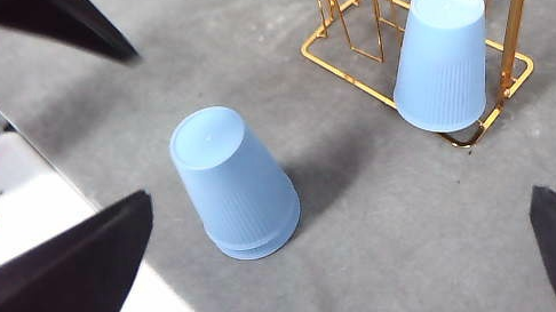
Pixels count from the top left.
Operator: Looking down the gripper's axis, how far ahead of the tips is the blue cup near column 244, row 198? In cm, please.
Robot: Roughly 22.6 cm.
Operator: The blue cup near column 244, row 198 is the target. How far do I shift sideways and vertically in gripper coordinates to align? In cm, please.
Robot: Left 7.3 cm; down 15.0 cm.
